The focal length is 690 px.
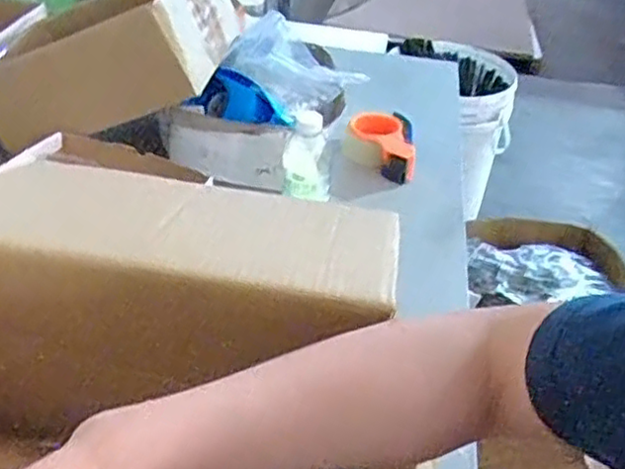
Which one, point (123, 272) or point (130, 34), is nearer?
point (123, 272)

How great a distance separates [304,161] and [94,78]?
32.4 centimetres

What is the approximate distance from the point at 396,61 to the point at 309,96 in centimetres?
43.9

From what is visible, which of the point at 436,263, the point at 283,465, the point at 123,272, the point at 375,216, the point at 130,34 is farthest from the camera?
the point at 436,263

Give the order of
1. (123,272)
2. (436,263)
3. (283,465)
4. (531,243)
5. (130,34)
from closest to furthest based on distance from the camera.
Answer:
(283,465)
(123,272)
(130,34)
(436,263)
(531,243)

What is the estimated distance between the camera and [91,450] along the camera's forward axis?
1.052 feet

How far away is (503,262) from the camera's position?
4.670 feet

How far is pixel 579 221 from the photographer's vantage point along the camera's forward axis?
2793mm

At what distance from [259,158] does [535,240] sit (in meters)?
0.817

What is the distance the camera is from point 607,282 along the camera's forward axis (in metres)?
1.456

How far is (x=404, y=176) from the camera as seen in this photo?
104.3 centimetres

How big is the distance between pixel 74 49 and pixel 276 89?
28.5 cm

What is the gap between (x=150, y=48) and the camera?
88.7cm

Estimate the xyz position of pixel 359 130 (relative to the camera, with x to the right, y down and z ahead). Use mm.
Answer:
(74, -163, 1082)

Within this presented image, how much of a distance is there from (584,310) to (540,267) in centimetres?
110.6

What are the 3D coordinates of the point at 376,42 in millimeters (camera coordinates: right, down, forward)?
(186, -561, 2016)

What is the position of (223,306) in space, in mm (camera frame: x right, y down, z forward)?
(-64, 52, 504)

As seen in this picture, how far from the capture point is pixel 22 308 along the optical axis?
1.746 ft

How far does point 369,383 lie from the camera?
1.290ft

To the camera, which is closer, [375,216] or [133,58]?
[375,216]

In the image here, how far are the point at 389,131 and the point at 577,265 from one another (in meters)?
0.610

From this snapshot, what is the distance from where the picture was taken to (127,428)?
0.338 m

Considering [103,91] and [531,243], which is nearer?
[103,91]
